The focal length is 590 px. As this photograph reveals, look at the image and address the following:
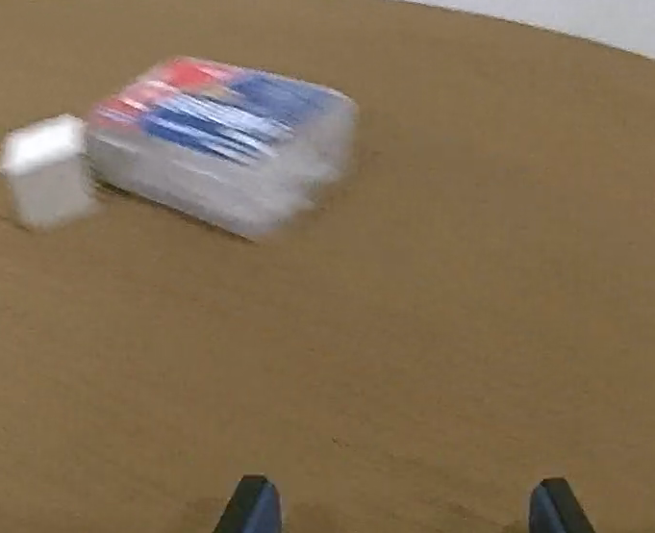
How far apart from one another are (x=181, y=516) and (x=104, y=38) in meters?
0.296

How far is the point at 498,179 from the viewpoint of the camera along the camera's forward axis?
0.205 meters

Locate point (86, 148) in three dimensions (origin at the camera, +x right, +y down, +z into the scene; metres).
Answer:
(-0.087, -0.043, 0.197)

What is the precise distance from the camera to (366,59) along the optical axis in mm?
276

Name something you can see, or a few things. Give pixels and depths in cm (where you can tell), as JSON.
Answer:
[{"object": "small white block", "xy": [45, 173], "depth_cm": 19.2}, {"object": "clear plastic case", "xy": [231, 157]}]

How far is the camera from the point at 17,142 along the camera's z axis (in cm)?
19.3

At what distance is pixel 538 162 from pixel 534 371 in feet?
0.318

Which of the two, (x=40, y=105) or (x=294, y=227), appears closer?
(x=294, y=227)

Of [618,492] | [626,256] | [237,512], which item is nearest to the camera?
[237,512]

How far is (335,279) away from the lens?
6.88 inches

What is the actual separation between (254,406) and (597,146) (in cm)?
17.2

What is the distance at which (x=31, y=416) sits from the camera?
0.146 meters

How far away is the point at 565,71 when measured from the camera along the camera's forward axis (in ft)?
0.883

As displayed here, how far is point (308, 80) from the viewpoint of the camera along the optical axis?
0.263 metres

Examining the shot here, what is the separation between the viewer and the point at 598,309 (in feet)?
0.531

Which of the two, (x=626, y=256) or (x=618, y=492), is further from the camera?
(x=626, y=256)

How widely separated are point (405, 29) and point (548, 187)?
5.80 inches

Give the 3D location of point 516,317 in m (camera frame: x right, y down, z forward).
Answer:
(0.053, 0.014, 0.162)
